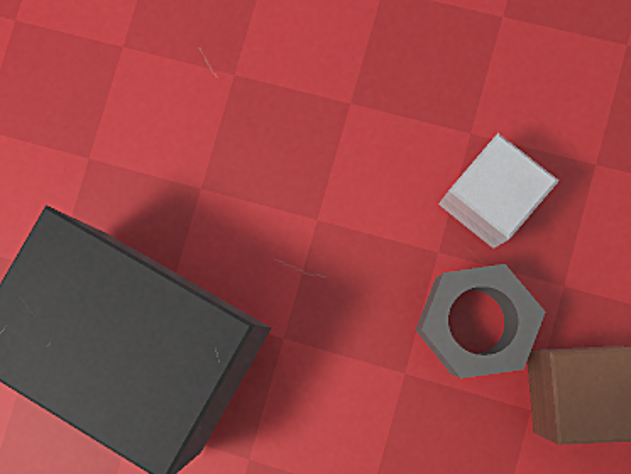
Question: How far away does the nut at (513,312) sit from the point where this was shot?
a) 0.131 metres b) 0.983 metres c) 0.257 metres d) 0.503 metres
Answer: c

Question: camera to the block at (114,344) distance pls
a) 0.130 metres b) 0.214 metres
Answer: b

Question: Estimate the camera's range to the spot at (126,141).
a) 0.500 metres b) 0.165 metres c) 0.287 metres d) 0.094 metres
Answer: c

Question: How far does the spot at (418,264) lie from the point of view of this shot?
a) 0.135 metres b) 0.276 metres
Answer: b

